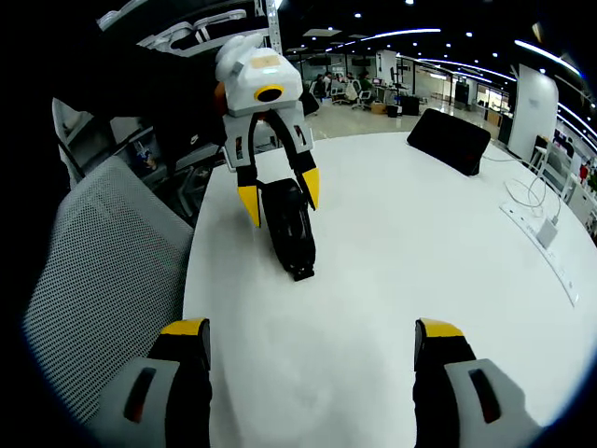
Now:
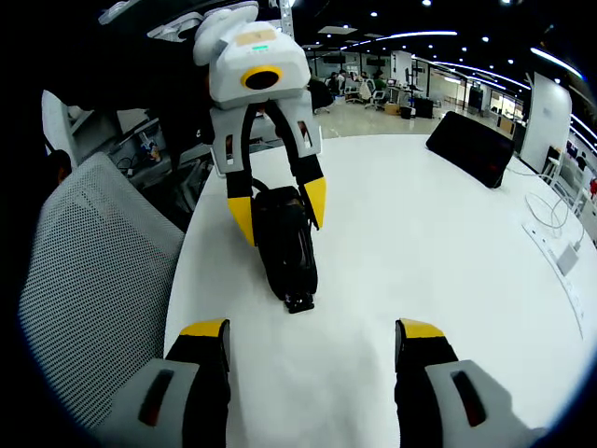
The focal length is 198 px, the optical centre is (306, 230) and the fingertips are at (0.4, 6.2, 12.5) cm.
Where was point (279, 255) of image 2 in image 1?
[284, 229]
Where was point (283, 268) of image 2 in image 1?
[287, 241]
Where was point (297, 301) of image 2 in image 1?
[300, 269]
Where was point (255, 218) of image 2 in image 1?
[263, 202]
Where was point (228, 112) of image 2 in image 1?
[237, 118]
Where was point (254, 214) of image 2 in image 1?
[262, 199]
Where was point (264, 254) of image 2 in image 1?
[271, 230]
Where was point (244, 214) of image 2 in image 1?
[252, 199]
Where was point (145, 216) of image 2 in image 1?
[157, 213]
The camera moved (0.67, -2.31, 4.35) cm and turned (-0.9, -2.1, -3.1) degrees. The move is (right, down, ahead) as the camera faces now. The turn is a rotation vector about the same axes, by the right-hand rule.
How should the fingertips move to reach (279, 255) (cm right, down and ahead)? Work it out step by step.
In image 1: (284, 229)
Lens distortion: small
Corrected for the turn = (284, 229) rotated by (0.9, 2.1, 3.1) degrees = (291, 225)
Parallax in y = 225 - 255 = -30 px
Pixels from centre = 225 - 230 = -5 px
Depth = (focal length · move down - pixels from centre · move ahead) / parallax = (198 · (-2.31) - (-5) · 4.35) / (-30) = (-457.38 - (-21.75)) / (-30) = -435.63 / (-30) = 14.5 cm
Right of the camera = (x - centre x) · depth / focal length = (279 - 306) · 14.5 / 198 = -2.0 cm
Down from the camera = (y - centre y) · depth / focal length = (255 - 230) · 14.5 / 198 = 1.8 cm
Offset = (right, down, depth) - fingertips = (-2.0, 1.8, 14.5) - (0.4, 6.2, 12.5) = (-2.4, -4.4, 2.0) cm
Between the fingers? no
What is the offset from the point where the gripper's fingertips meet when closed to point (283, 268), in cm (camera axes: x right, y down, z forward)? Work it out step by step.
In image 1: (287, 241)
Lens distortion: small
Corrected for the turn = (287, 241) rotated by (0.9, 2.1, 3.1) degrees = (294, 237)
Parallax in y = 237 - 268 = -31 px
Pixels from centre = 237 - 230 = 7 px
Depth = (focal length · move down - pixels from centre · move ahead) / parallax = (198 · (-2.31) - 7 · 4.35) / (-31) = (-457.38 - 30.45) / (-31) = -487.83 / (-31) = 15.7 cm
Right of the camera = (x - centre x) · depth / focal length = (283 - 306) · 15.7 / 198 = -1.8 cm
Down from the camera = (y - centre y) · depth / focal length = (268 - 230) · 15.7 / 198 = 3.0 cm
Offset = (right, down, depth) - fingertips = (-1.8, 3.0, 15.7) - (0.4, 6.2, 12.5) = (-2.2, -3.2, 3.2) cm
Between the fingers? no
